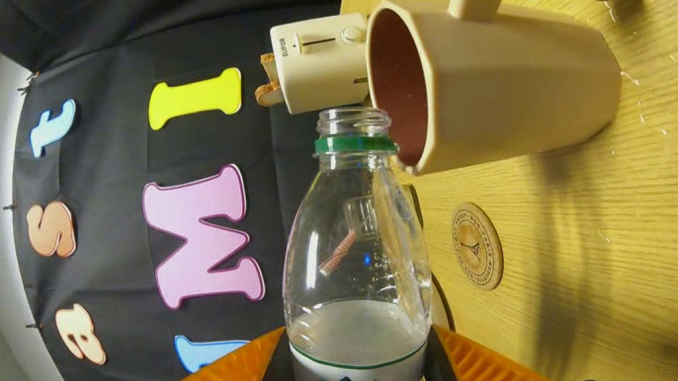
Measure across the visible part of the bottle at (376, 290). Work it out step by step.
True span ≈ 5.5 cm
Edge pixels: (284, 290), (430, 290)
Span in pixels = 430 − 284 = 146 px
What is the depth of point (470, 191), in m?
0.316
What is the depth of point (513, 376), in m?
0.088
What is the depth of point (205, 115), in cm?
73.7
